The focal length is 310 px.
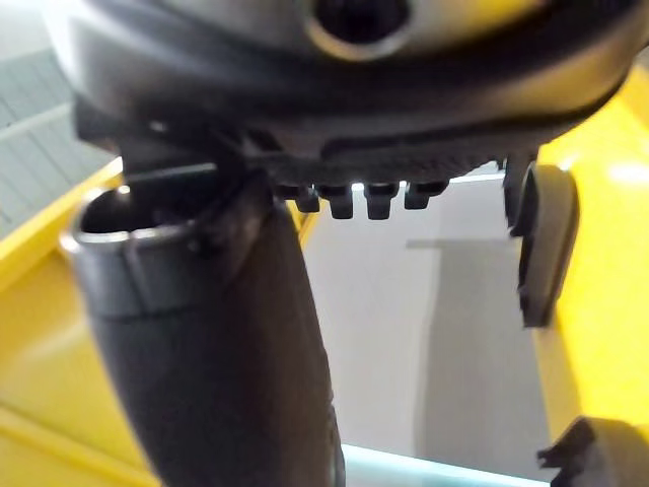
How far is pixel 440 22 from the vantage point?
41 millimetres

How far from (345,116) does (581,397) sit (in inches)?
6.52

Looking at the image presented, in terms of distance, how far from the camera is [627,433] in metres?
0.09

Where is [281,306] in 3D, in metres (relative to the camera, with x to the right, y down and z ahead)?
(-0.009, 0.011, 0.057)

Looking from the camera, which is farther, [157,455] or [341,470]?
[341,470]

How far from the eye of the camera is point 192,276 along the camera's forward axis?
0.04m

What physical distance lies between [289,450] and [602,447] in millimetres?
95

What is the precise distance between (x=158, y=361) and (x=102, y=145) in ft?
0.12

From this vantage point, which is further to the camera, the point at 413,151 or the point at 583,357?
the point at 583,357

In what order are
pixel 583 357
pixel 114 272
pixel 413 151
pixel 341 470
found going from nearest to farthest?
pixel 114 272
pixel 413 151
pixel 341 470
pixel 583 357

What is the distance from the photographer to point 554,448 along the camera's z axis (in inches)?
5.00

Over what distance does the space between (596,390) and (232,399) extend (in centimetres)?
16.0

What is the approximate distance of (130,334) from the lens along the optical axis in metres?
0.04

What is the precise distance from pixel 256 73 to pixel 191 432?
0.06 metres

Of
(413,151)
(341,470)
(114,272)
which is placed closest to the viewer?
(114,272)

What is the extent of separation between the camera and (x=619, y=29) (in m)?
0.04

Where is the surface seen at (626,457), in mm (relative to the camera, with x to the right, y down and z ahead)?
(94, 66, 95)

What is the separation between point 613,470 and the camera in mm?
100

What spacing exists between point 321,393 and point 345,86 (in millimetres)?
66

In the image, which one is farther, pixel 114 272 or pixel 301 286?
pixel 301 286

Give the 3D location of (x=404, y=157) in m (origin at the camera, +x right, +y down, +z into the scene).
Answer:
(0.015, -0.019, 0.064)

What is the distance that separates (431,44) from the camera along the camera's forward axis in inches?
1.63

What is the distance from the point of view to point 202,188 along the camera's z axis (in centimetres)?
5.6
